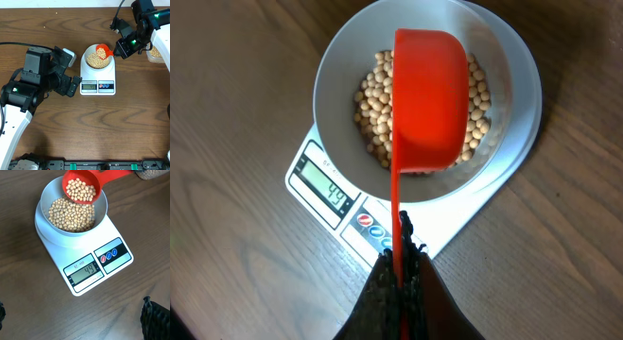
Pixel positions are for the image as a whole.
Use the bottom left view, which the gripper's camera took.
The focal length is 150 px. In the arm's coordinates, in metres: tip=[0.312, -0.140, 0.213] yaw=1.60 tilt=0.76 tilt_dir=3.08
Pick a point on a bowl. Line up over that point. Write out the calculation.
Bowl: at (45, 198)
Where the gripper would land: (63, 304)
Error right in the image ≈ -0.041 m
Error up in the image ≈ 0.185 m
Image right, in the arm's axes = (cos(yaw), sin(yaw)) = (cos(1.60), sin(1.60)) = (-0.029, 1.000)
Image up, in the arm's axes = (-sin(yaw), cos(yaw)) = (-1.000, -0.029)
Move = error right × image right + error up × image up = -0.041 × (-0.029, 1.000) + 0.185 × (-1.000, -0.029) = (-0.184, -0.046) m
New position = tip + move = (0.312, -0.140) + (-0.184, -0.046) = (0.128, -0.186) m
Distance to move = √((-0.184)² + (-0.046)²) = 0.190 m
Lined up to begin with (within 0.02 m)? 0.190 ≥ 0.02, so no
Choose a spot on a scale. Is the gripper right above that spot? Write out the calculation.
Scale: at (63, 252)
Where the gripper would land: (63, 304)
Error right in the image ≈ -0.004 m
Error up in the image ≈ 0.099 m
Image right, in the arm's axes = (cos(yaw), sin(yaw)) = (cos(1.60), sin(1.60)) = (-0.029, 1.000)
Image up, in the arm's axes = (-sin(yaw), cos(yaw)) = (-1.000, -0.029)
Move = error right × image right + error up × image up = -0.004 × (-0.029, 1.000) + 0.099 × (-1.000, -0.029) = (-0.099, -0.007) m
New position = tip + move = (0.312, -0.140) + (-0.099, -0.007) = (0.213, -0.147) m
Distance to move = √((-0.099)² + (-0.007)²) = 0.099 m
Lined up (within 0.02 m)? 0.099 ≥ 0.02, so no
